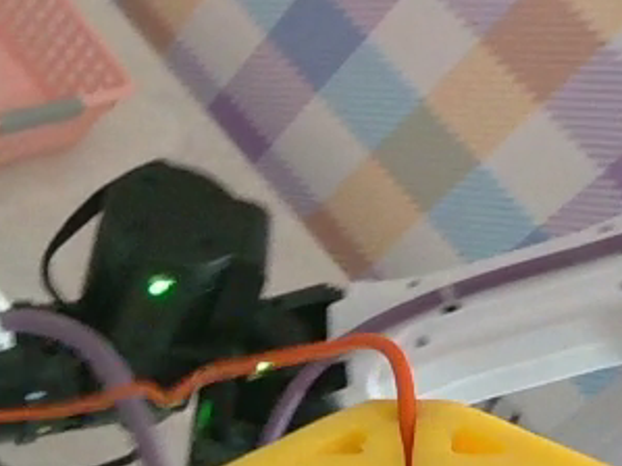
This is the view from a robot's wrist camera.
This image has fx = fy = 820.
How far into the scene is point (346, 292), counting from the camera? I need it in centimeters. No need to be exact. 40 cm
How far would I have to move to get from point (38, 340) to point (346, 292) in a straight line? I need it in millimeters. 138 mm
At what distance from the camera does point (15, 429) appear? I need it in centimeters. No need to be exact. 35 cm
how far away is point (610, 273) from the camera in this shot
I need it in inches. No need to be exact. 14 in
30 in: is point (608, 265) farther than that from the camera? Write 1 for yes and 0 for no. 0
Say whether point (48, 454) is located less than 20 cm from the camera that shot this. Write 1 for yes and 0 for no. 0
